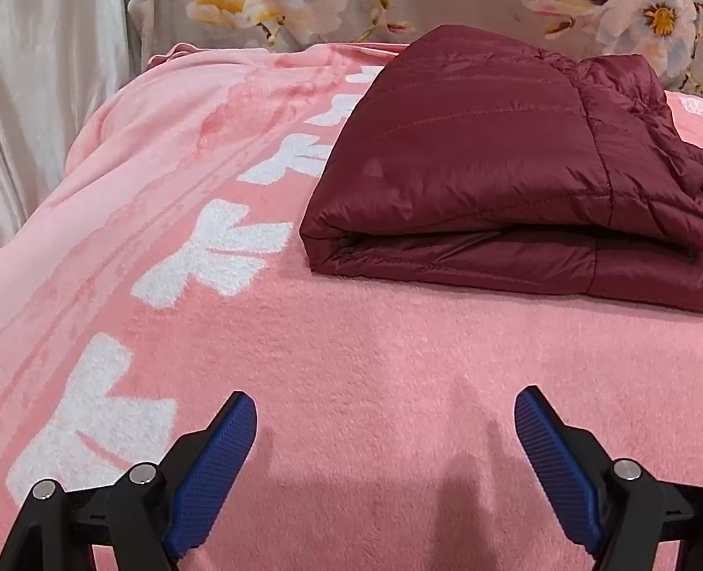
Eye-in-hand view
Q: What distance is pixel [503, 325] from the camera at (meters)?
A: Roughly 0.171m.
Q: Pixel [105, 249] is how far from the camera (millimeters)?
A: Roughly 277mm.
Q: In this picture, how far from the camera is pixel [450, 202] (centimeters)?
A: Roughly 16.9cm.
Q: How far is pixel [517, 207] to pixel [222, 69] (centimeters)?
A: Roughly 50.4cm.
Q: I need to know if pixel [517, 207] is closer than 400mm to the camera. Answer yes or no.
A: Yes.
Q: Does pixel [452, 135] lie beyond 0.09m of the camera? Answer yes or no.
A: Yes.
